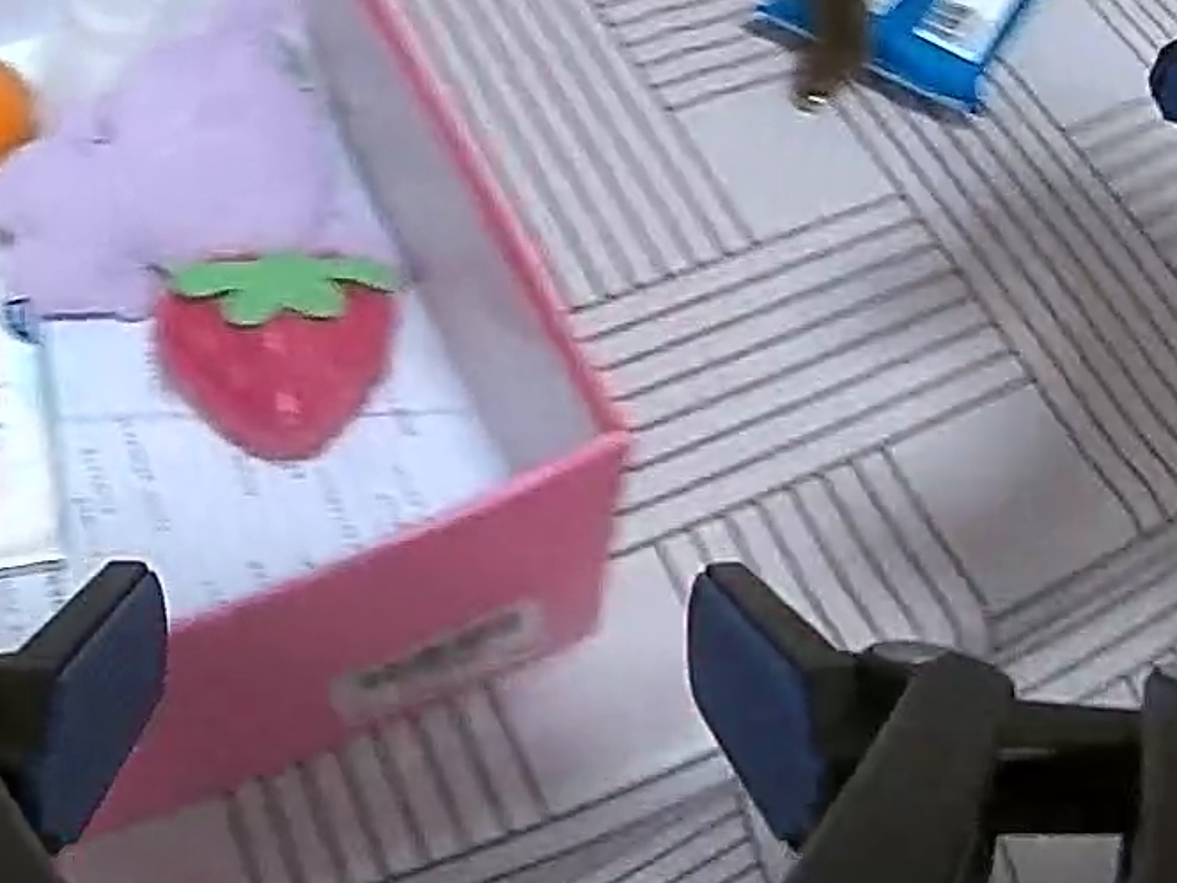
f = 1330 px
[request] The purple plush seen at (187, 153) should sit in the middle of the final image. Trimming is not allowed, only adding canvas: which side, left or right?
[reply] left
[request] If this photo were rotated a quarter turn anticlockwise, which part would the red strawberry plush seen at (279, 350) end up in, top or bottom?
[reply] bottom
